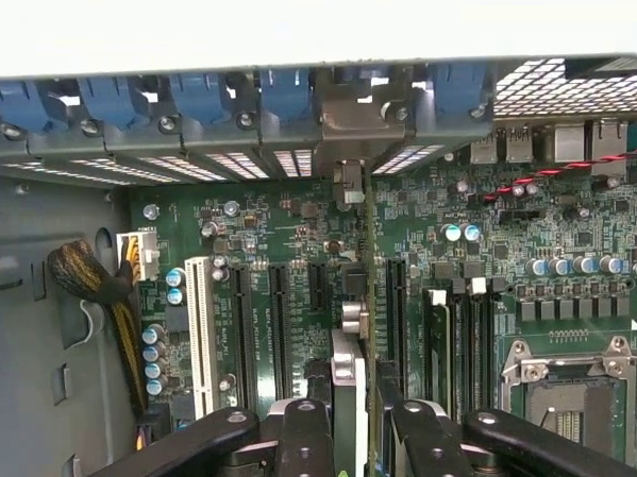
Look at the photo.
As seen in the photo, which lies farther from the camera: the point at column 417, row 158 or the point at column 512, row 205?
the point at column 512, row 205

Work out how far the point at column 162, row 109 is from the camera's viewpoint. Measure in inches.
4.3 in

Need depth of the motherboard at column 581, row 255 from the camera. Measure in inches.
8.7 in

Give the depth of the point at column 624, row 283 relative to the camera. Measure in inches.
8.8 in

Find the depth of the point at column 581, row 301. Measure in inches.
8.5 in

